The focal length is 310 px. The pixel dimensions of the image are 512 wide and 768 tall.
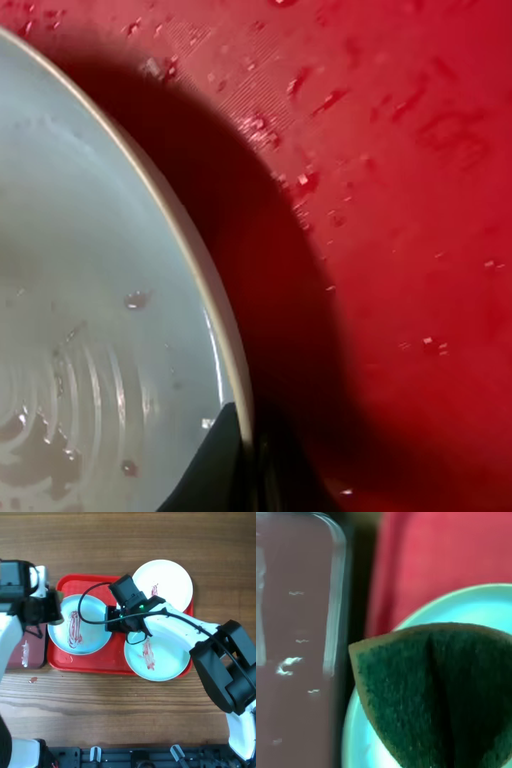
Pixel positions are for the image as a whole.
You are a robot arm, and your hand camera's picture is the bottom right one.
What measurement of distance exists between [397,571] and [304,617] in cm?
6.1

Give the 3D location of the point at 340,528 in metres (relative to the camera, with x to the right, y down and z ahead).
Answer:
(-0.025, -0.067, 0.201)

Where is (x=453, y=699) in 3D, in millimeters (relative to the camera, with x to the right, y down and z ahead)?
(17, 14, 74)

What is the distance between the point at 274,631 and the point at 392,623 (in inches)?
2.64

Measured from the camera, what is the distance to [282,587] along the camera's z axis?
19.9 cm

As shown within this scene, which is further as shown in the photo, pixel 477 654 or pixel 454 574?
pixel 454 574

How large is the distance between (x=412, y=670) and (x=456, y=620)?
0.397ft

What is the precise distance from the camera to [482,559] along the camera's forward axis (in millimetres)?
199

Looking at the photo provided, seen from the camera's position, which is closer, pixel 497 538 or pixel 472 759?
pixel 472 759

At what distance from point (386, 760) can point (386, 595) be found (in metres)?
0.100

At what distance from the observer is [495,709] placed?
0.071m

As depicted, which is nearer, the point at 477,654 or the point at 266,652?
the point at 477,654

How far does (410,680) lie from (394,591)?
12.7 cm

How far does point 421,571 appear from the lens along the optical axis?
0.199m

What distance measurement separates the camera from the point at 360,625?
0.196 m

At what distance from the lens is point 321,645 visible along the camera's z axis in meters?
0.197

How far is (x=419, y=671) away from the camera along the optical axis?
0.077 meters

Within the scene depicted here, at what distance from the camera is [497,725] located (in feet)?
0.229

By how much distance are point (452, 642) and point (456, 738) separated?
0.023m

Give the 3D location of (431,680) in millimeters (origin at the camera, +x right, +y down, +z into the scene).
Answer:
(12, 10, 76)

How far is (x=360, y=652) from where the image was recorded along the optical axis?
0.081 meters
